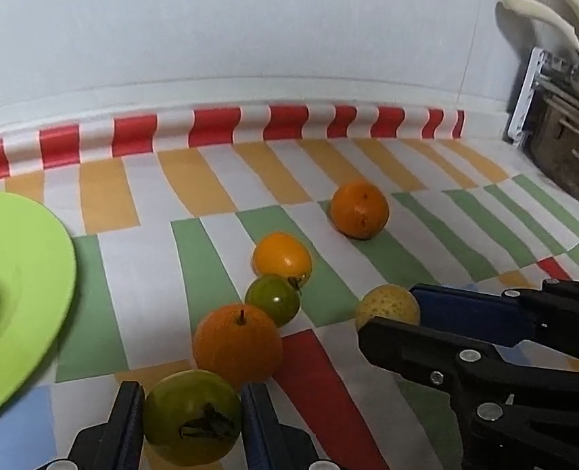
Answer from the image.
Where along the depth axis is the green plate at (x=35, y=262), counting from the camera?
Close to 8.2 inches.
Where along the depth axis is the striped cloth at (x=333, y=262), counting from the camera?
Close to 10.9 inches.
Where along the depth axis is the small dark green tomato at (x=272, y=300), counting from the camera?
Close to 8.2 inches.
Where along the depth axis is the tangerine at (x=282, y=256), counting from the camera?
Close to 9.2 inches.
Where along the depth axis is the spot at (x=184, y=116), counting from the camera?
Close to 13.8 inches.
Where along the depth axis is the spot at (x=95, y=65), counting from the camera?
Close to 12.2 inches.
